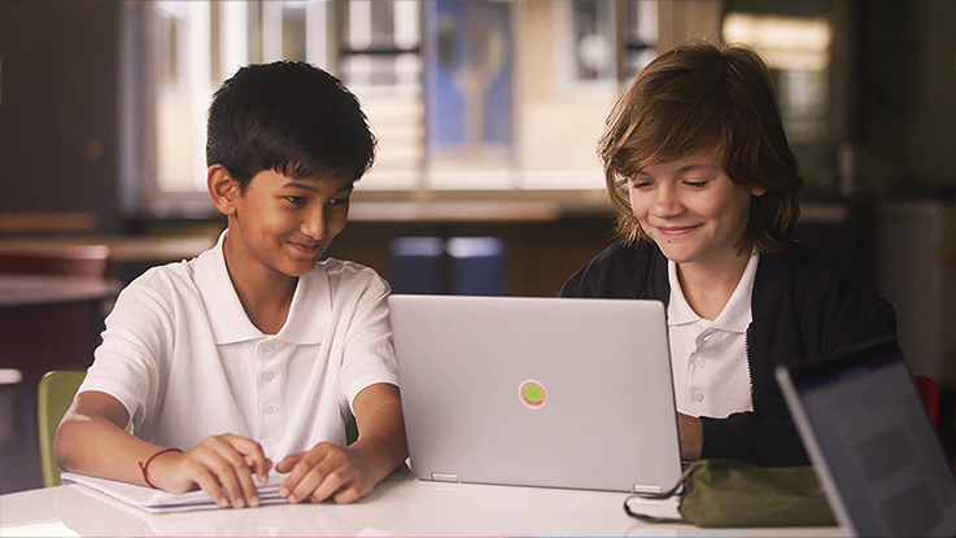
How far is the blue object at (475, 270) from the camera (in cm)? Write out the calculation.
Endpoints: (448, 266), (505, 266)
Actual size: about 18.2 cm
Size in pixels = 505 - 448 = 57 px
Focal length: about 1930 px
Distance from the camera = focal length * actual size / size in pixels = 1930 * 18.2 / 57 = 616.2 cm
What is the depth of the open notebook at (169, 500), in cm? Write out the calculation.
Endpoints: (62, 481), (282, 483)
Actual size: about 20.0 cm
Size in pixels = sqrt((282 - 62)^2 + (483 - 481)^2) = 220 px
Distance from the camera = focal length * actual size / size in pixels = 1930 * 20.0 / 220 = 175.5 cm
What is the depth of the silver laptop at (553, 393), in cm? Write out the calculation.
Endpoints: (399, 389), (673, 395)
Actual size: about 25.1 cm
Size in pixels = sqrt((673 - 399)^2 + (395 - 389)^2) = 274 px
Distance from the camera = focal length * actual size / size in pixels = 1930 * 25.1 / 274 = 176.8 cm
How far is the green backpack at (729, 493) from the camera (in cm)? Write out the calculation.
Endpoints: (623, 503), (829, 503)
Actual size: about 18.1 cm
Size in pixels = 829 - 623 = 206 px
Distance from the camera = focal length * actual size / size in pixels = 1930 * 18.1 / 206 = 169.6 cm
